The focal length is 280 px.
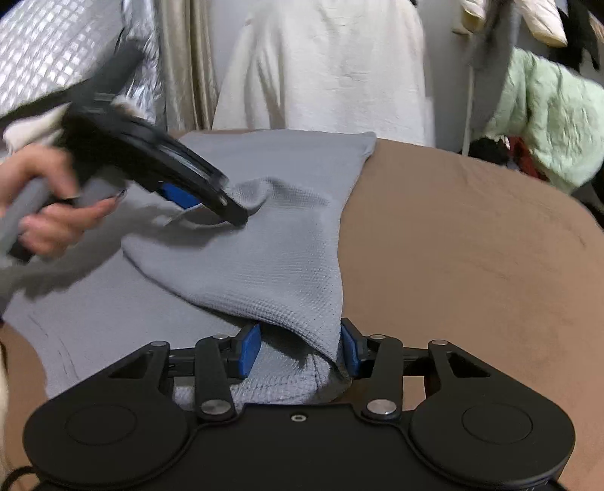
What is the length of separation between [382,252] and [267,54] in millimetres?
918

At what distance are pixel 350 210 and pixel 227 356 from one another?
0.227 meters

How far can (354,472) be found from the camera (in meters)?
0.039

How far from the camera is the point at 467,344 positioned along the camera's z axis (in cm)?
14.6

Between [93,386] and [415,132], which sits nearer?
[93,386]

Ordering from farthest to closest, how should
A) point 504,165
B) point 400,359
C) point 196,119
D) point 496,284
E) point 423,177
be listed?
point 196,119, point 504,165, point 423,177, point 496,284, point 400,359

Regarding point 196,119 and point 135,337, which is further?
point 196,119

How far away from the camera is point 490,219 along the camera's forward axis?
0.281 m

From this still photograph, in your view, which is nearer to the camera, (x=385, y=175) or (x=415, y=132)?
(x=385, y=175)

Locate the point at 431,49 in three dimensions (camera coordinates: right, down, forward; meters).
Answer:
(0.447, -0.724, 0.657)

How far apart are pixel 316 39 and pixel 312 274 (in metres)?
0.917

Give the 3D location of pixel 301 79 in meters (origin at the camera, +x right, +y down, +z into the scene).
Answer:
(0.008, -0.589, 0.754)

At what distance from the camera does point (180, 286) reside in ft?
0.554

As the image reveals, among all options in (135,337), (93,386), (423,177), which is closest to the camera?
(93,386)

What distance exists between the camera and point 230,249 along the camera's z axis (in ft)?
0.640

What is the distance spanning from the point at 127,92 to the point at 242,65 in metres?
0.593

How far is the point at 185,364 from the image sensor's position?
0.275ft

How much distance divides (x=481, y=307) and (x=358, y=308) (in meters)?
0.094

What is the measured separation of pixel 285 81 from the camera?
76.3 cm

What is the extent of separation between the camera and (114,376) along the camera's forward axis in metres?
0.065

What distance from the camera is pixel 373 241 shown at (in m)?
0.240

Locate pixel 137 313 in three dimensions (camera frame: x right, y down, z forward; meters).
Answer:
(-0.106, 0.032, 0.160)

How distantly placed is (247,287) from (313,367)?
6.2 cm
